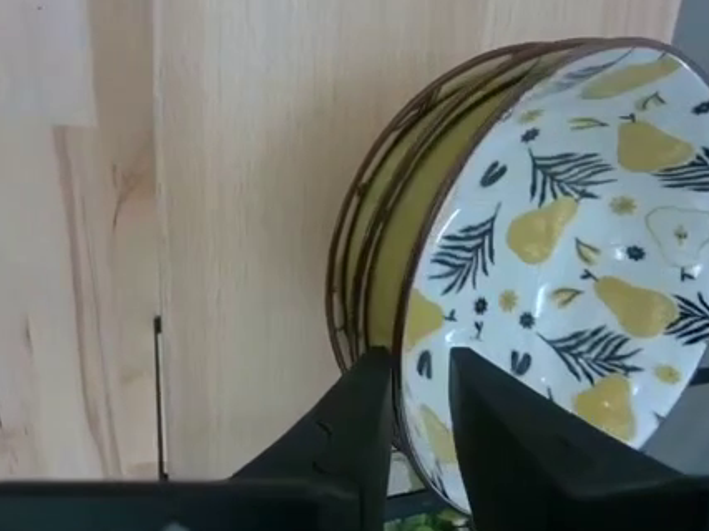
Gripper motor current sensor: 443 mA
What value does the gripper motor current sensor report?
443 mA
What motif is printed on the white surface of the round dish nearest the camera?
It is decorated with yellow pears, dark leaf sprigs and small flowers.
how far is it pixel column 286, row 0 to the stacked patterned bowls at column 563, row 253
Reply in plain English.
Looks like 106 mm.
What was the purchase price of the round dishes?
The photo cannot show this.
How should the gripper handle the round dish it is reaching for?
Grip the rim gently and lift slowly.
